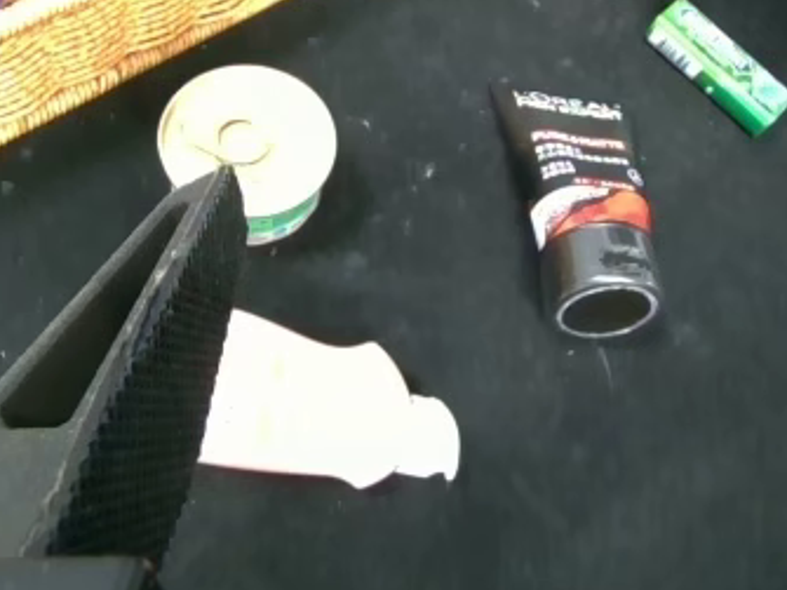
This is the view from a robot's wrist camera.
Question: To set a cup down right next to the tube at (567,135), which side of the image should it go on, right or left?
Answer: Right

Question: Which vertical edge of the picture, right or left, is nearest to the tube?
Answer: Right

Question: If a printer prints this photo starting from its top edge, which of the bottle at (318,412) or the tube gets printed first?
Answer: The tube

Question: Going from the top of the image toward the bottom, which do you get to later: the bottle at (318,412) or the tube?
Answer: The bottle

